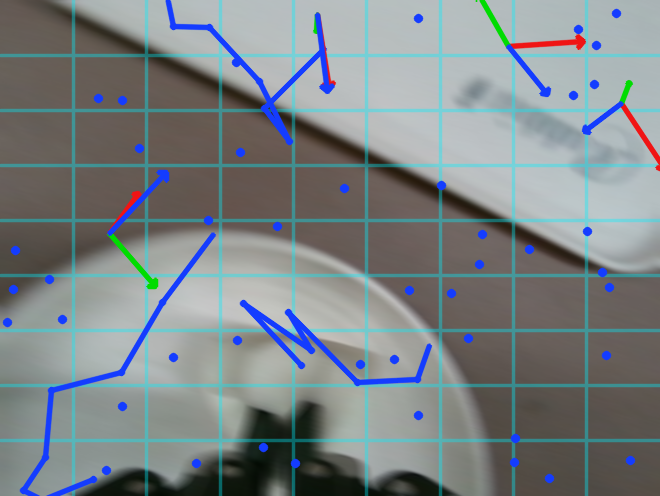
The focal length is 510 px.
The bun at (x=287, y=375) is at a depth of 0.167 m.
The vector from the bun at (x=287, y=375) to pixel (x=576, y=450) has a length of 0.142 m.
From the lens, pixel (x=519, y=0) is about 0.217 m away.
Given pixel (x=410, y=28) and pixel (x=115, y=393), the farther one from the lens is pixel (x=410, y=28).
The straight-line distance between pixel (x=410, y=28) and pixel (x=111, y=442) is 0.195 m.
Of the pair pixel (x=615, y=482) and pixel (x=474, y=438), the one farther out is pixel (x=615, y=482).
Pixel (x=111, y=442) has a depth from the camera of 0.178 m.
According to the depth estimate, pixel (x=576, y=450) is 0.223 m from the camera.
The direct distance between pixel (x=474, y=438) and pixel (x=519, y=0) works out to 0.178 m.
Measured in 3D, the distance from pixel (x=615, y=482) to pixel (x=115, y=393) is 0.216 m.
